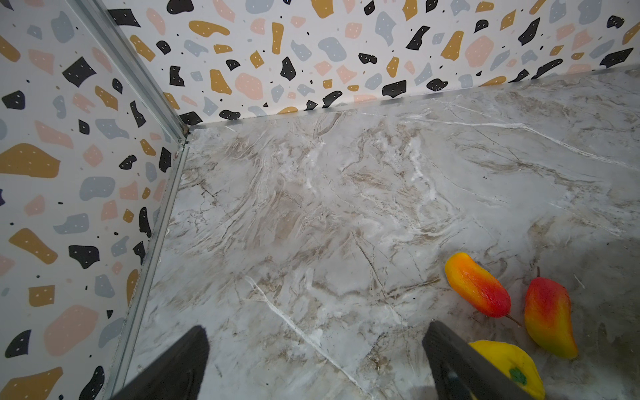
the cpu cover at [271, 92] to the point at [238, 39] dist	not in view
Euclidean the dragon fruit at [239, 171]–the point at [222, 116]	not in view
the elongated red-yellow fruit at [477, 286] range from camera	27.2 cm
